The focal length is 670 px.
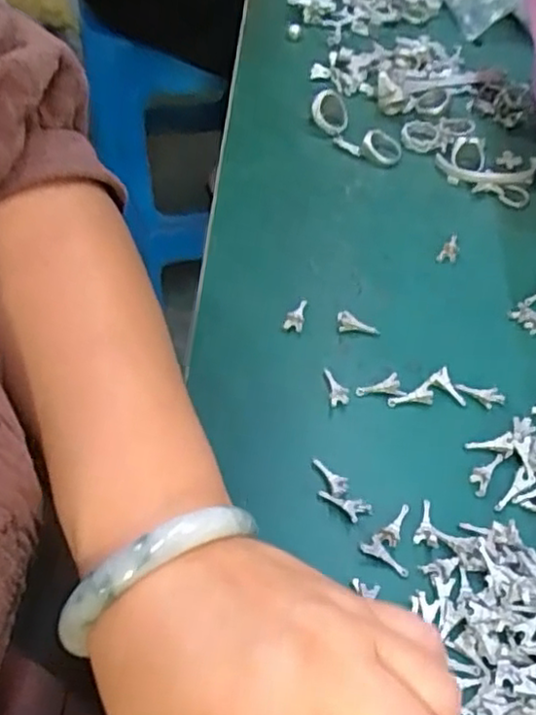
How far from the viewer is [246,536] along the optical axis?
0.210m

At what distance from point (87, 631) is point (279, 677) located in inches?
2.43

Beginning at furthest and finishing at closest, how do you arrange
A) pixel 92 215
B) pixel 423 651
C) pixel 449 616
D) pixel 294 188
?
pixel 294 188 > pixel 92 215 > pixel 449 616 > pixel 423 651

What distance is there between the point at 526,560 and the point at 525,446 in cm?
5.5

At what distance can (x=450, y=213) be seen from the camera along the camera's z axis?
40.4 centimetres

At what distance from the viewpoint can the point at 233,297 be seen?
0.362 meters

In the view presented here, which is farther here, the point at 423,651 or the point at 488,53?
the point at 488,53

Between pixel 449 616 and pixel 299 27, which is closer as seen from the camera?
pixel 449 616

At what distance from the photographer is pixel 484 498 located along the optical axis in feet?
0.910

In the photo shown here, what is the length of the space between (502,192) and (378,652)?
12.59 inches

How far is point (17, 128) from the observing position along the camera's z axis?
250 millimetres

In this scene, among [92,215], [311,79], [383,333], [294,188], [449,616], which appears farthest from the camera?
[311,79]

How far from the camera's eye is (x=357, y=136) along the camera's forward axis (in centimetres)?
44.5

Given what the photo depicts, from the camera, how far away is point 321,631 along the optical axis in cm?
17.1

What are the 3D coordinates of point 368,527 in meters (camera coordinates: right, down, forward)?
(0.042, 0.071, 0.270)

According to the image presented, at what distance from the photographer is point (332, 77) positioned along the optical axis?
488mm

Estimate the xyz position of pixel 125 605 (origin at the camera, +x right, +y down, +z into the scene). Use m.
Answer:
(-0.039, 0.070, 0.183)

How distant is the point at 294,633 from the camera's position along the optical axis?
0.555 feet

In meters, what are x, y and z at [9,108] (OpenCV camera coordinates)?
(-0.085, -0.081, 0.246)

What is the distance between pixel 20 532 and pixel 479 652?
16.4 cm

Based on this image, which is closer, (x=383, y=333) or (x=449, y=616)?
(x=449, y=616)

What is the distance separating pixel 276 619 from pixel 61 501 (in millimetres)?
79

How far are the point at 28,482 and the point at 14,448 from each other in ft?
0.041
